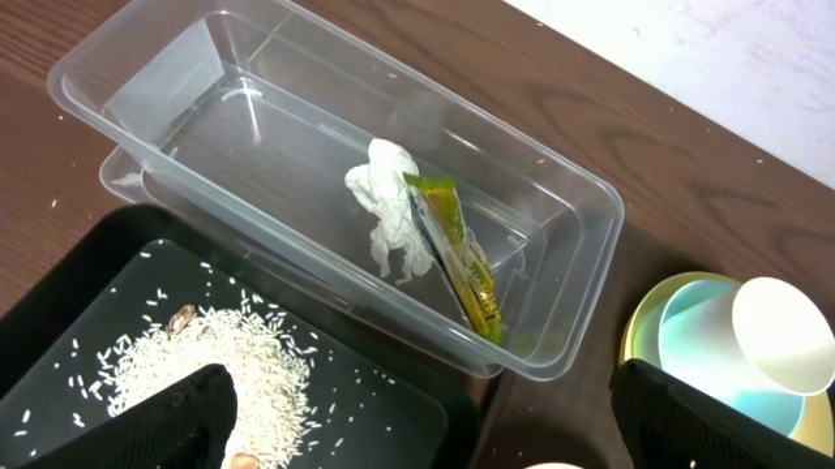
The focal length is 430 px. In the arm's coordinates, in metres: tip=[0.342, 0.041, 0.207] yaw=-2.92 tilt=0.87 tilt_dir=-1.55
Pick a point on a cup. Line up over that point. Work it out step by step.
Cup: pixel (746, 343)
Spot straight below the gripper: (345, 400)
Offset right in the image ≈ 0.238 m
Offset up in the image ≈ 0.032 m
Image right, in the arm's axes = (cos(yaw), sin(yaw)) = (cos(-2.92), sin(-2.92)) = (-0.976, -0.220)
Image up, in the arm's axes = (-sin(yaw), cos(yaw)) = (0.220, -0.976)
Move = offset right * image right + offset up * image up = 0.238 * (-0.976, -0.220) + 0.032 * (0.220, -0.976) = (-0.225, -0.084) m
New position = tip + move = (0.342, 0.041) + (-0.225, -0.084) = (0.117, -0.043) m
Distance to move = sqrt((-0.225)^2 + (-0.084)^2) = 0.240 m
Already lined up (within 0.02 m)? 0.240 >= 0.02, so no
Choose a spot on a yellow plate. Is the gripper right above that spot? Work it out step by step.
Yellow plate: pixel (813, 435)
Spot straight below the gripper: (345, 400)
Offset right in the image ≈ 0.373 m
Offset up in the image ≈ -0.025 m
Image right, in the arm's axes = (cos(yaw), sin(yaw)) = (cos(-2.92), sin(-2.92)) = (-0.976, -0.220)
Image up, in the arm's axes = (-sin(yaw), cos(yaw)) = (0.220, -0.976)
Move = offset right * image right + offset up * image up = 0.373 * (-0.976, -0.220) + (-0.025) * (0.220, -0.976) = (-0.370, -0.058) m
New position = tip + move = (0.342, 0.041) + (-0.370, -0.058) = (-0.028, -0.017) m
Distance to move = sqrt((-0.370)^2 + (-0.058)^2) = 0.375 m
Lined up (within 0.02 m)? 0.375 >= 0.02, so no
